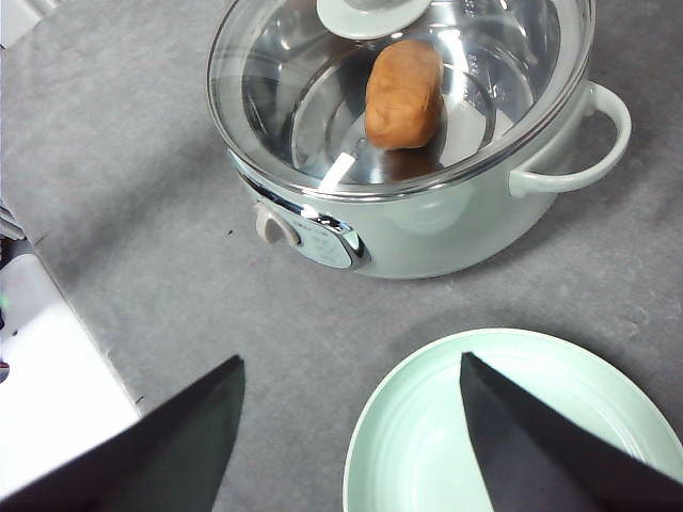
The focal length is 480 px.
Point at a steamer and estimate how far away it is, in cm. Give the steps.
Position in the image: (427, 204)
Opposite edges: (223, 139), (629, 139)
Size in pixels = 629 − 223 = 406 px
Real size ≈ 23.2 cm
Depth = focal length × real size / size in pixels = 480 × 23.2 / 406 = 27.4 cm
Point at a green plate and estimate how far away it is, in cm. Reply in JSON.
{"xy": [427, 428], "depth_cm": 32.9}
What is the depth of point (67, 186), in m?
0.520
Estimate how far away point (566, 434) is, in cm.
8.5
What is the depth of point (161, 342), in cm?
41.3
